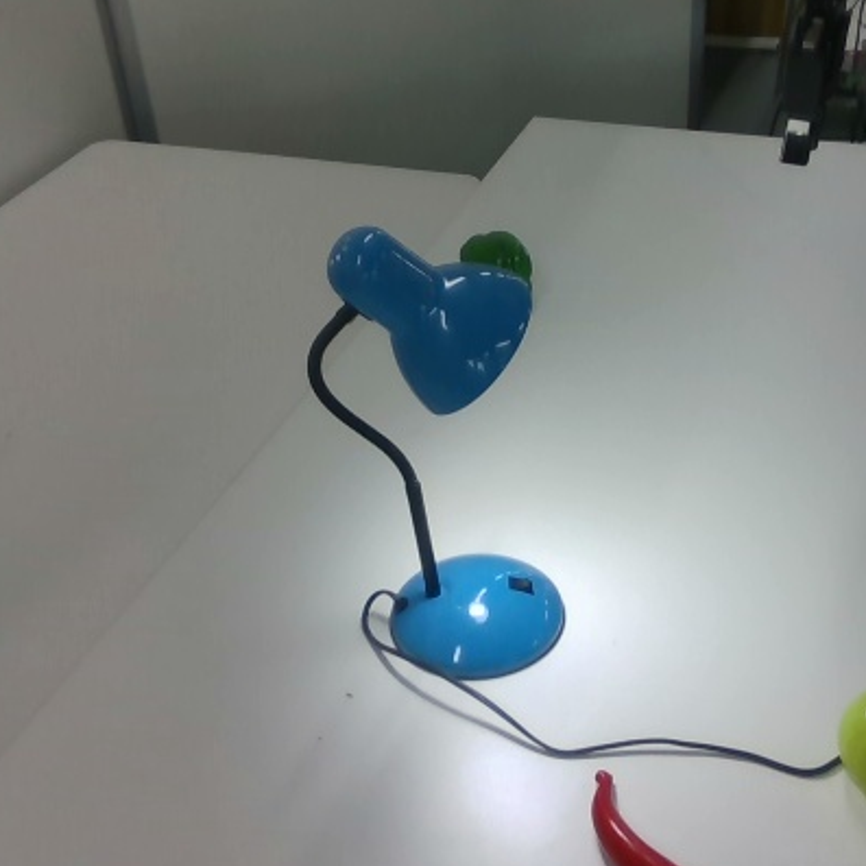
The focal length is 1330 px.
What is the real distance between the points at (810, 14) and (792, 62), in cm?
3.9
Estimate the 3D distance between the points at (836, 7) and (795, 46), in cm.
4.7
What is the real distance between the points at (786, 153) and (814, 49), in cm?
9.6
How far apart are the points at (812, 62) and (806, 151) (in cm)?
8.7
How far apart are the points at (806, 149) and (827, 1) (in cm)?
11.3
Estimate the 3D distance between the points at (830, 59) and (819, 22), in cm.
3.3
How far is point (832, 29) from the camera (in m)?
0.962
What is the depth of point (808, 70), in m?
0.960
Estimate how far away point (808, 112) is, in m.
0.979
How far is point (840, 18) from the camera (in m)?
0.991
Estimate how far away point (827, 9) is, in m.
0.950
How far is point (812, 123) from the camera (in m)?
1.006
